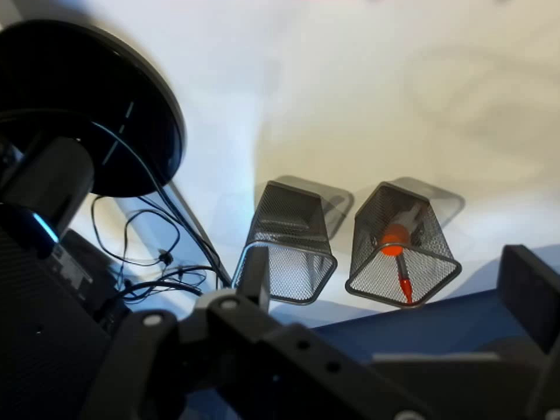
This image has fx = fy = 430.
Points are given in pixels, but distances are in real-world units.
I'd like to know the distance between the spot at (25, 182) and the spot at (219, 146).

Approximately 18.5 cm.

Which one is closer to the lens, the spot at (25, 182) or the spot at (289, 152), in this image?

The spot at (25, 182).

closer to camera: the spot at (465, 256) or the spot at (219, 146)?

The spot at (219, 146).

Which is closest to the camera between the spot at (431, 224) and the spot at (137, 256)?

The spot at (431, 224).

